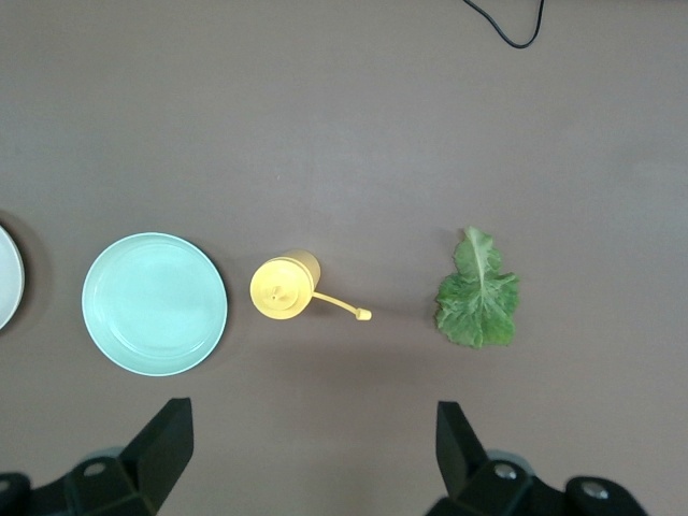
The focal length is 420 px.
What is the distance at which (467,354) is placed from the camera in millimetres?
597

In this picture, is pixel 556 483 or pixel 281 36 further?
pixel 556 483

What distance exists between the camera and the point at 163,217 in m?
0.580

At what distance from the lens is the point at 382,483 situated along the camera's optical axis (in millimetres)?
613

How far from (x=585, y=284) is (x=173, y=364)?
0.592 metres

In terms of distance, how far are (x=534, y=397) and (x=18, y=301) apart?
2.435 ft

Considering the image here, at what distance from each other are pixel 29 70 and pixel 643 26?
32.90 inches

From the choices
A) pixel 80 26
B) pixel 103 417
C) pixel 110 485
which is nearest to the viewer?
pixel 110 485

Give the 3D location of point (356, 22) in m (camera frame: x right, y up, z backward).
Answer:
(0.013, 0.321, -0.558)

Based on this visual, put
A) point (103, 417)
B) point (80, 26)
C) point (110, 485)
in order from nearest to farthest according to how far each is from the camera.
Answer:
point (110, 485) → point (80, 26) → point (103, 417)

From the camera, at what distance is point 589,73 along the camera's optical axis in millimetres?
563

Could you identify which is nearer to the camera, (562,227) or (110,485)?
(110,485)

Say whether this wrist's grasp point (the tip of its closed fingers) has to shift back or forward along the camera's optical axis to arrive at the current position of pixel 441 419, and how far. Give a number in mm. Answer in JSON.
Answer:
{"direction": "back", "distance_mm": 25}

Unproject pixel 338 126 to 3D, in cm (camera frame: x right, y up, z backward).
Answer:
(-1.2, 18.3, -56.9)

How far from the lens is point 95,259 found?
1.921 feet

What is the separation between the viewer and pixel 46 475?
612mm

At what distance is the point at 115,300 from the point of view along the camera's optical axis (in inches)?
22.77

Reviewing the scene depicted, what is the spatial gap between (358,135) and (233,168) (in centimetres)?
17.7

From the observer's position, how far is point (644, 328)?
59.3 cm

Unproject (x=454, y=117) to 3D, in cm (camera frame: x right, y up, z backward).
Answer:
(14.7, 19.5, -56.8)

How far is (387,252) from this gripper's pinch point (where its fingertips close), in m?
0.431

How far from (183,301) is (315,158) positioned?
272 millimetres

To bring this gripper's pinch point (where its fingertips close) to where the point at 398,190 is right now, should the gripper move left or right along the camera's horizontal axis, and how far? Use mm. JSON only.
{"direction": "right", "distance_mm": 82}

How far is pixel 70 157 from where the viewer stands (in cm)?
57.3

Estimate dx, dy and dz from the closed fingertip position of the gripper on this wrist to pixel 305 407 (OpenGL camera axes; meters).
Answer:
(-0.048, -0.155, -0.439)

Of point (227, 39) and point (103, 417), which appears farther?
point (103, 417)

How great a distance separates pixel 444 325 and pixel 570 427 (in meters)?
0.247
